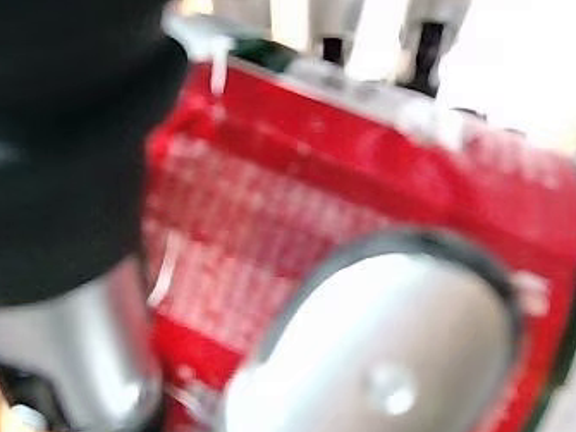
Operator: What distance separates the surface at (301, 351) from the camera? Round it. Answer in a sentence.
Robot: It's roughly 7 centimetres from the lens.
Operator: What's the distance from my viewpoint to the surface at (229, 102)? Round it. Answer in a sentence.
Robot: Its depth is about 10 centimetres.
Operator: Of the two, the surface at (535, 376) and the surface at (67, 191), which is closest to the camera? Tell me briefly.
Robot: The surface at (67, 191), it seems.
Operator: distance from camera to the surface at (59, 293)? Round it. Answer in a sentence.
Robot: It's 7 centimetres away.
